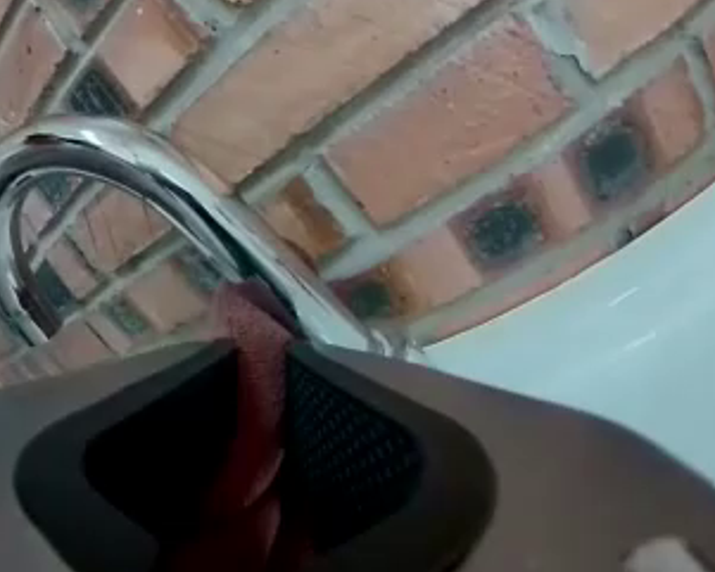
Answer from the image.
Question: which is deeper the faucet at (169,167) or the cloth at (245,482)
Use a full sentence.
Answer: From the camera's viewpoint, the farther of the faucet at (169,167) and the cloth at (245,482) is the cloth.

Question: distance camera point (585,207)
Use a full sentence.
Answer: From the lens, point (585,207) is about 173 mm away.

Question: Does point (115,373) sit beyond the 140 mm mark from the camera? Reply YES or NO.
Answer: NO

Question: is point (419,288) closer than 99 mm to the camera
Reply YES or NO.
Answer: NO

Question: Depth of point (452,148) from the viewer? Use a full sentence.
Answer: The z-distance from the camera to point (452,148) is 158 mm.

